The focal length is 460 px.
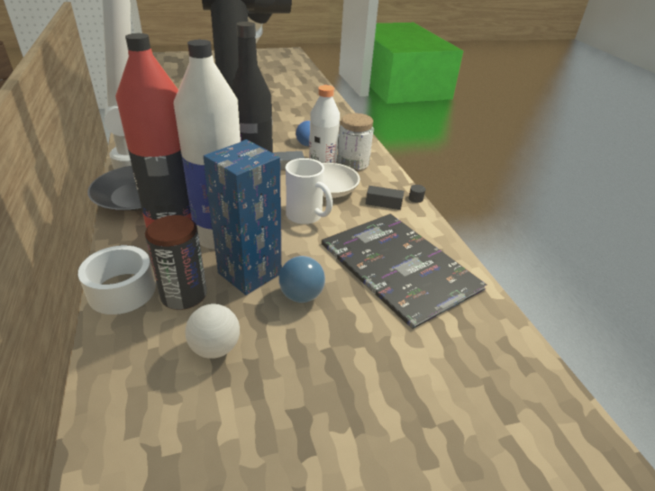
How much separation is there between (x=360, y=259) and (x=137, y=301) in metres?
0.34

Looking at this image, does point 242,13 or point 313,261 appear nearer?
point 313,261

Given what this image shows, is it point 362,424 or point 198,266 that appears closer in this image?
point 362,424

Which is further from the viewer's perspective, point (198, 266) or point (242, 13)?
point (242, 13)

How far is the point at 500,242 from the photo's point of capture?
190.6 centimetres

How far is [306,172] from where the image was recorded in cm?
83.5

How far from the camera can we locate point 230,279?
2.265 feet

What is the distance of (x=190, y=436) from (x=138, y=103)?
436mm

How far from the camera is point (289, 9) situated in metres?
1.13

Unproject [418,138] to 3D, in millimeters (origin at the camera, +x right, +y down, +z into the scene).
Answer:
(522, -614, 2664)

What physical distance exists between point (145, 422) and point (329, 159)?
2.046ft

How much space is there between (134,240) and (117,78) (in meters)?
0.31

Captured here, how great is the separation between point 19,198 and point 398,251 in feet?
2.22

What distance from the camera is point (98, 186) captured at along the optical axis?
0.86 metres

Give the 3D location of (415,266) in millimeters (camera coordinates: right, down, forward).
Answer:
(140, 33, 736)

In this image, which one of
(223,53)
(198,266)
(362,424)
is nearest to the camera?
(362,424)

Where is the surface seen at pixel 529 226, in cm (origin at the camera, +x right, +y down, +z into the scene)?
(86.9, -8.1, 200.9)

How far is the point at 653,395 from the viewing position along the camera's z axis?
1.35 m

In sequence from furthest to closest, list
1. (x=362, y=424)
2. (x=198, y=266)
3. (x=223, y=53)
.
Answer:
1. (x=223, y=53)
2. (x=198, y=266)
3. (x=362, y=424)

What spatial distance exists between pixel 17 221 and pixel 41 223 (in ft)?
0.40

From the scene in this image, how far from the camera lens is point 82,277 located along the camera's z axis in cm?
62.1

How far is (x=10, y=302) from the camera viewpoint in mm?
722

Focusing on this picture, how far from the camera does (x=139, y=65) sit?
61.8cm
